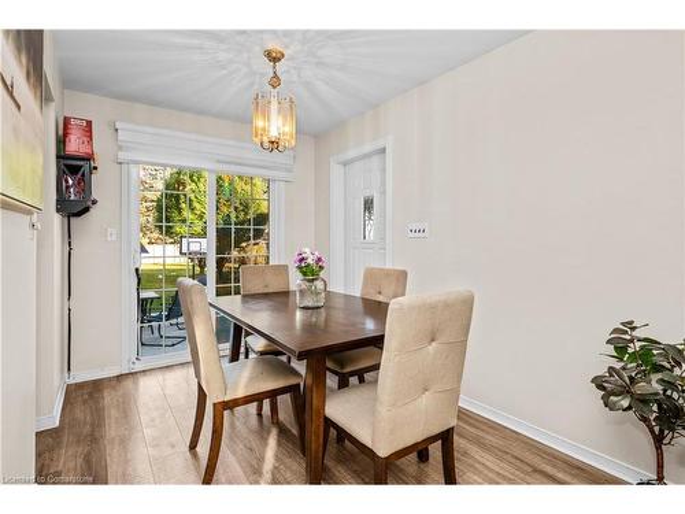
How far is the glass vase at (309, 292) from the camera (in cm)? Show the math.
Edge pixels: (311, 277), (311, 308)
True size: about 19.0 cm
Size in the image = 308 - 277 = 31 px
Focal length: about 350 px
Depth = focal length * true size / size in the image = 350 * 19.0 / 31 = 214.5 cm
